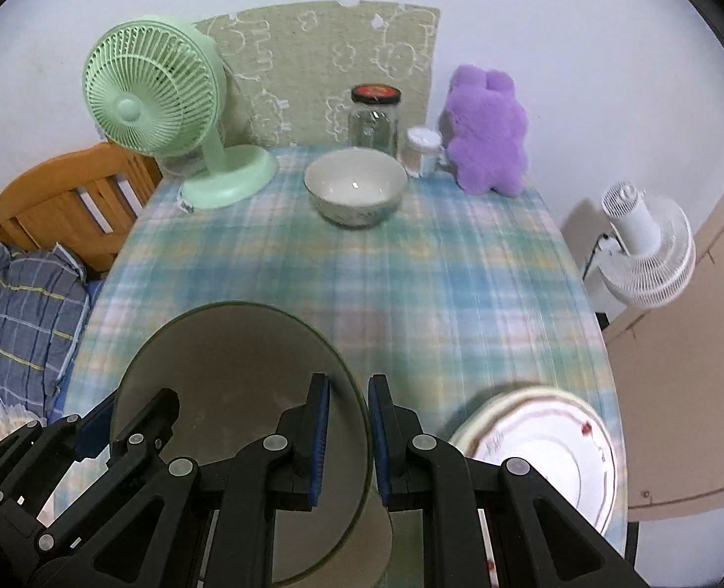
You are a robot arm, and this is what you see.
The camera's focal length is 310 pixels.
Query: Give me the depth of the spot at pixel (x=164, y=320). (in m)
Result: 0.314 m
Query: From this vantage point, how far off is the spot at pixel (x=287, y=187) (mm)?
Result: 449 mm
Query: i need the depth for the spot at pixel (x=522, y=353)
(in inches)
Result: 12.1 in
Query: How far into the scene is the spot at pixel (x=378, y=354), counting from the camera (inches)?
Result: 12.0 in
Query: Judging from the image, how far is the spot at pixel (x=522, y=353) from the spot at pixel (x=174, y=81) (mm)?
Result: 481 mm
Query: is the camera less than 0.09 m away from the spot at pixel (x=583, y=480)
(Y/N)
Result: N
